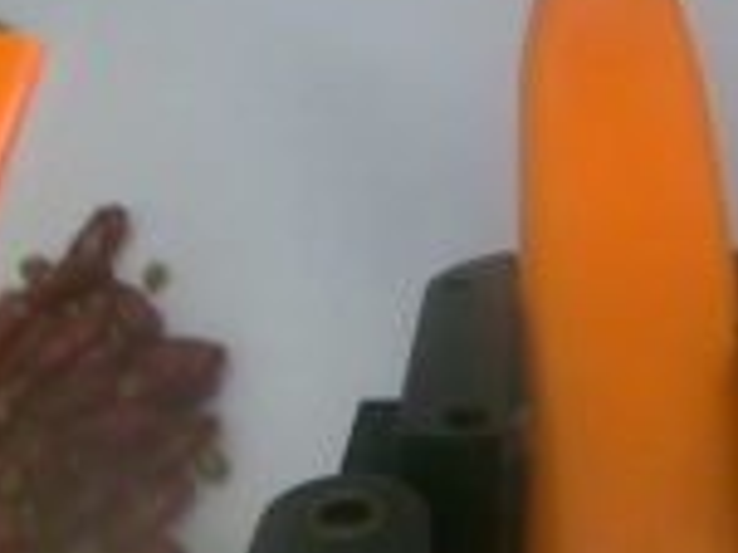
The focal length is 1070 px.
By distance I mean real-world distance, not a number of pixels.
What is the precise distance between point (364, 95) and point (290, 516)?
0.166 meters

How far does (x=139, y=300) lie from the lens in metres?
0.204

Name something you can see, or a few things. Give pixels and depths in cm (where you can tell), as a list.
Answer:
- handle (618,183)
- beans (65,428): 18.7 cm

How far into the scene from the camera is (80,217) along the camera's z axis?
221mm

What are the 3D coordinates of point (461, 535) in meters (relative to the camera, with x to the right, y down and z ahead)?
(0.007, 0.019, 0.078)

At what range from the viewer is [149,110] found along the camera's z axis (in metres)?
0.237

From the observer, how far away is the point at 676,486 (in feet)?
0.275

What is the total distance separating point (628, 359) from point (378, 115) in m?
0.142

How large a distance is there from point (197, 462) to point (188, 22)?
11.4 cm

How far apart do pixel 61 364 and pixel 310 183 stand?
5.8 centimetres

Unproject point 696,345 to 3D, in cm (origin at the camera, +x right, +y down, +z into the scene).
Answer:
(2.9, 0.6, 9.1)

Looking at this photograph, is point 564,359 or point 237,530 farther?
point 237,530

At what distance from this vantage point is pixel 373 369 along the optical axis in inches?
7.43

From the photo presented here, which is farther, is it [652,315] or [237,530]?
[237,530]

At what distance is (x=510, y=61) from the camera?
229 millimetres

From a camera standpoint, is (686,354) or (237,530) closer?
(686,354)

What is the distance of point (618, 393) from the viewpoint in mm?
89

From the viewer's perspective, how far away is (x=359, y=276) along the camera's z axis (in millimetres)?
201
